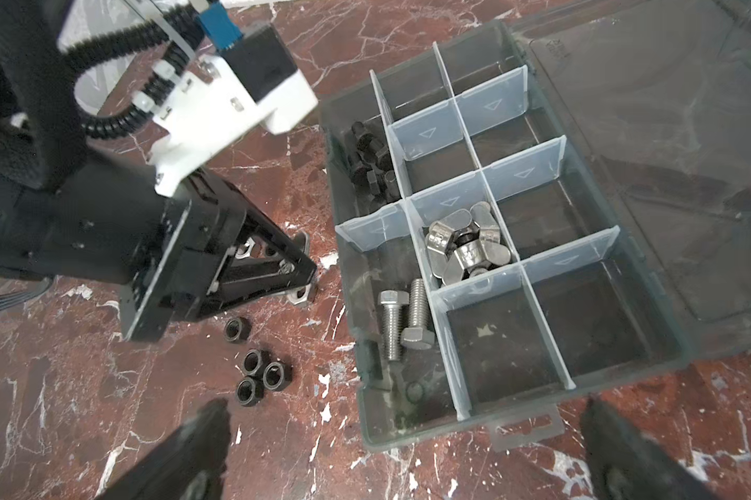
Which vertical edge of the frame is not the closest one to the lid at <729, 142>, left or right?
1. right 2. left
2
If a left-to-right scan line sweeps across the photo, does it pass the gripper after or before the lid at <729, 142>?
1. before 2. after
1
